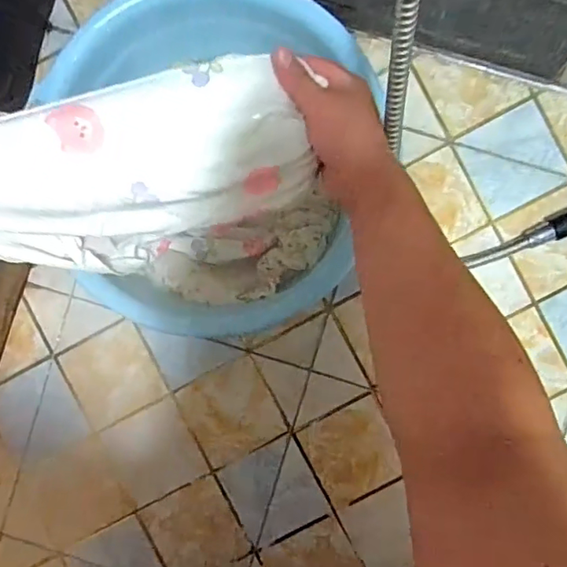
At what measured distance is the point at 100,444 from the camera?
631 millimetres

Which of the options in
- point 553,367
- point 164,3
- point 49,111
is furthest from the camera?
point 553,367

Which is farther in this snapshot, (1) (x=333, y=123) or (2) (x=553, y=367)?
(2) (x=553, y=367)

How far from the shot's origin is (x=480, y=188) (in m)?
0.622

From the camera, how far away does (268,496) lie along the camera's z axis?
61.1cm

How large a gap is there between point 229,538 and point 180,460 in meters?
0.110

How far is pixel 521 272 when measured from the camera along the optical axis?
60.6cm

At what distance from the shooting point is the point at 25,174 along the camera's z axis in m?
0.390

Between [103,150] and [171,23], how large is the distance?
0.208m

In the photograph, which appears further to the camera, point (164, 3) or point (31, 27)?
point (31, 27)

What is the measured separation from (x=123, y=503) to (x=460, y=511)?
1.629 ft

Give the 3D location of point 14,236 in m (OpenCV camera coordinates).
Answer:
(-0.212, -0.035, 0.429)

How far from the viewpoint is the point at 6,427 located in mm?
641

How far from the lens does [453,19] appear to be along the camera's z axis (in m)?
0.553

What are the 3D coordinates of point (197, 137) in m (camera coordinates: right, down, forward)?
(-0.065, -0.110, 0.420)

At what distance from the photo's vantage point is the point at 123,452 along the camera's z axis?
2.064 ft

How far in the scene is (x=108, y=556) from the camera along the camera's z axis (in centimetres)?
62.1

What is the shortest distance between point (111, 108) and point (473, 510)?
1.159 ft

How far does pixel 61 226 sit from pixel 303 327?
298 millimetres

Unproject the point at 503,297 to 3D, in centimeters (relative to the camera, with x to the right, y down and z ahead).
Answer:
(25.5, 1.9, 61.0)

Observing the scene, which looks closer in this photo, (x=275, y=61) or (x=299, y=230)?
(x=275, y=61)

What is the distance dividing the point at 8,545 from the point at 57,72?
1.779 feet

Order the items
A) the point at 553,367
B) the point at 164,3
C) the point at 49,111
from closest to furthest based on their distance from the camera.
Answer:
1. the point at 49,111
2. the point at 164,3
3. the point at 553,367
